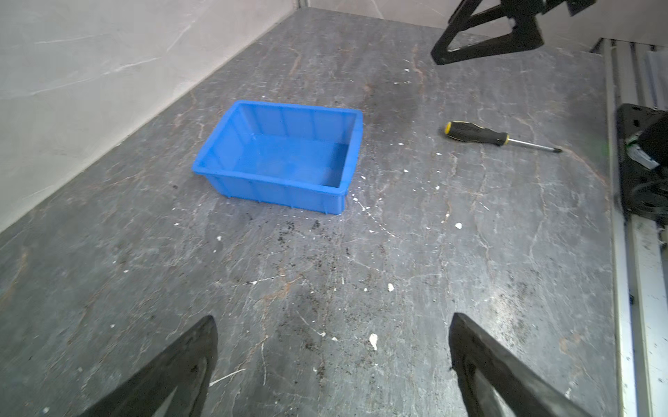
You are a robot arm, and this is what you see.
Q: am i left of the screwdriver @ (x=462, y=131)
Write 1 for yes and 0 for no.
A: 1
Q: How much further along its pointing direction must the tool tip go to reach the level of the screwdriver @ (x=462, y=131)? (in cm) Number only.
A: 29.8
